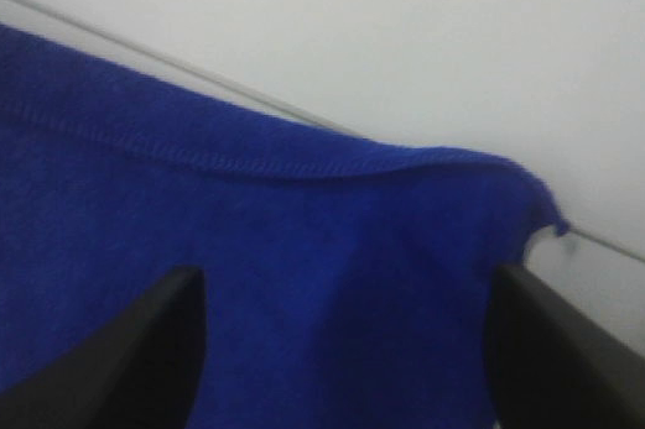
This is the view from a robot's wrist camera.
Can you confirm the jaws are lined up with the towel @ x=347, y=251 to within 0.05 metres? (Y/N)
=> Y
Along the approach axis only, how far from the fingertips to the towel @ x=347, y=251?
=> 2.4 inches
